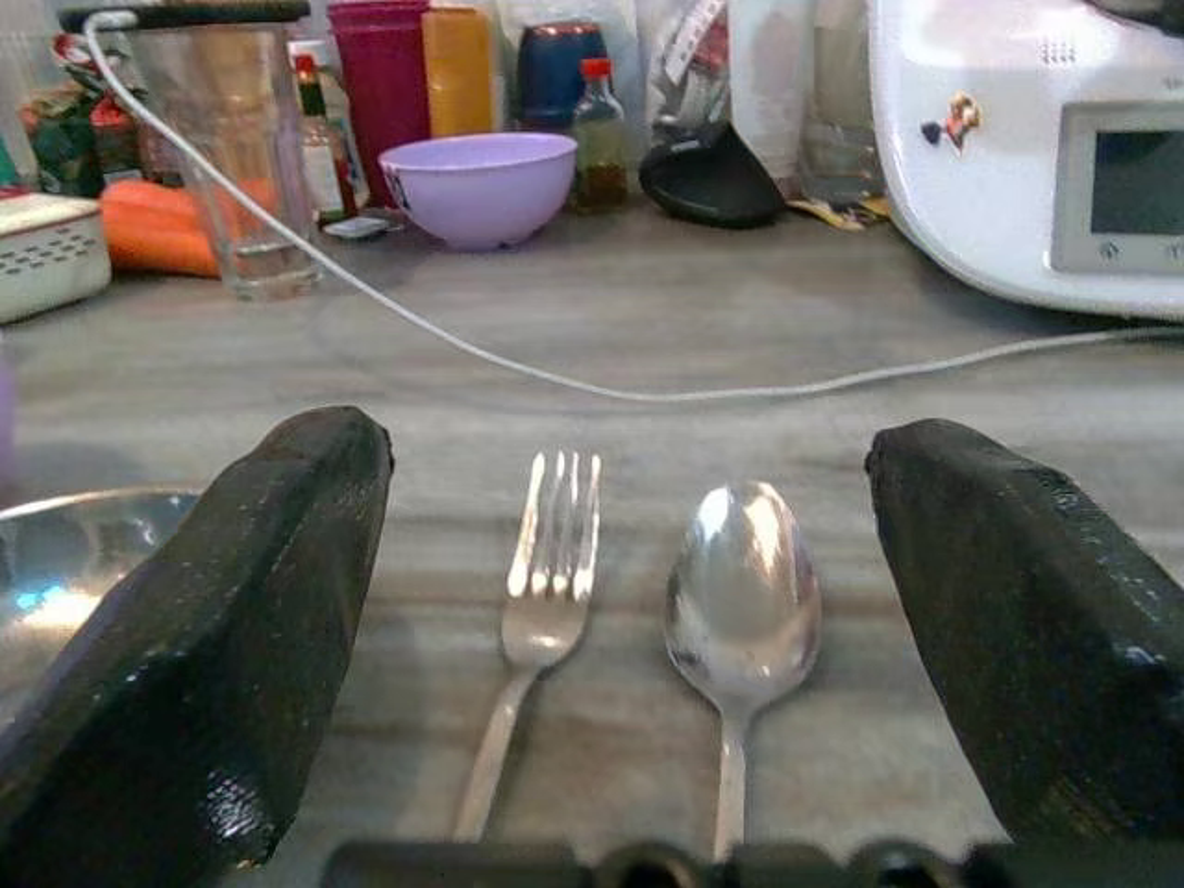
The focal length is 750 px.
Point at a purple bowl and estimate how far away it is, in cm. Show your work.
Pixel: (478, 193)
Edges: (393, 192), (567, 192)
Span in pixels = 567 − 393 = 174 px
True span ≈ 11.8 cm
Distance = focal length × true span / span in pixels = 750 × 11.8 / 174 = 50.9 cm
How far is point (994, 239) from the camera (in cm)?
34.5
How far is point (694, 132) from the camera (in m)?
0.543
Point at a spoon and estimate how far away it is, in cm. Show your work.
Pixel: (742, 592)
Edges: (679, 671), (809, 671)
Span in pixels = 809 − 679 = 130 px
True span ≈ 3.1 cm
Distance = focal length × true span / span in pixels = 750 × 3.1 / 130 = 17.9 cm
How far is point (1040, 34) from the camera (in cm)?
36.0
